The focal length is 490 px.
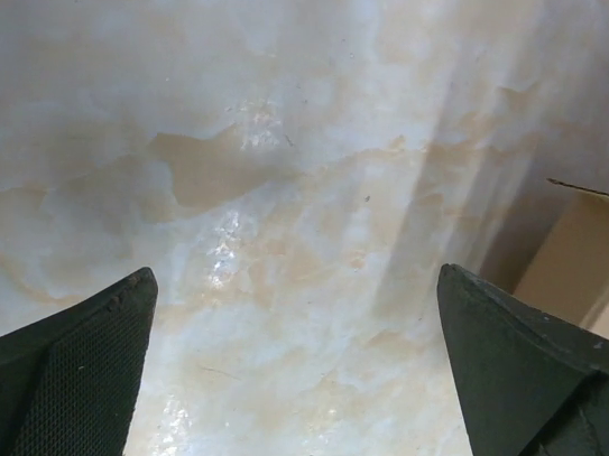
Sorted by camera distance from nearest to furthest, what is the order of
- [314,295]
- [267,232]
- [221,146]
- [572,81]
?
[221,146]
[267,232]
[314,295]
[572,81]

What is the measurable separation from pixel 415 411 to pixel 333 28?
0.204 metres

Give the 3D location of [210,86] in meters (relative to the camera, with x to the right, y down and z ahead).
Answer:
(-0.030, -0.045, 0.153)

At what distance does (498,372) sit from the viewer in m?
0.106

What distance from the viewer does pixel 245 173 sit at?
169 millimetres

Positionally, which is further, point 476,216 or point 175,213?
point 476,216

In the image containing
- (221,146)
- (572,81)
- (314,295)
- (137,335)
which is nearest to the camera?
(137,335)

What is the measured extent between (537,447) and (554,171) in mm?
199

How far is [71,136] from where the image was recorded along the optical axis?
0.456 ft

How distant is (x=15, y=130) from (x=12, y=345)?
7.2 cm

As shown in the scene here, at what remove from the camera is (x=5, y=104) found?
0.421ft

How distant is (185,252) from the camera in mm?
169

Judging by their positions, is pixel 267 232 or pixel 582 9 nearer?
pixel 267 232

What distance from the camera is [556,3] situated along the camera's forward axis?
0.212 m

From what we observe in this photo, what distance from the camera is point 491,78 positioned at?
0.210 meters

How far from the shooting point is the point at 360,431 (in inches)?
9.88

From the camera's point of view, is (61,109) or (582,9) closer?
(61,109)

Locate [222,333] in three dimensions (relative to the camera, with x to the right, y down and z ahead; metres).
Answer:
(-0.032, 0.041, 0.189)

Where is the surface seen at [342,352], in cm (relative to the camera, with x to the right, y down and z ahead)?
(1.7, 5.7, 22.4)

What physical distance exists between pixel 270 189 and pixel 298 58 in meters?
0.047

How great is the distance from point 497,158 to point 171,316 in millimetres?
163

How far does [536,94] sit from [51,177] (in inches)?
8.21

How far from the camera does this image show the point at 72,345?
0.093m
